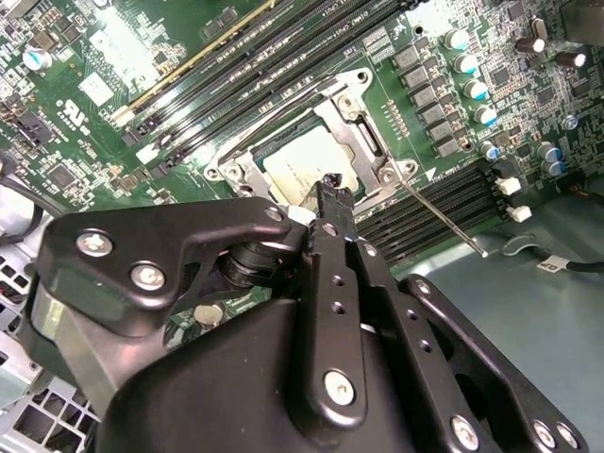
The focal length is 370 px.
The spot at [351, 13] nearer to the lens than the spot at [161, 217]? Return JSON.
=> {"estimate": false}
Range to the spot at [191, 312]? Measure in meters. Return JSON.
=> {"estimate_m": 0.262}
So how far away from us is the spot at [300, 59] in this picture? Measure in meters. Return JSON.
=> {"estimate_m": 0.178}
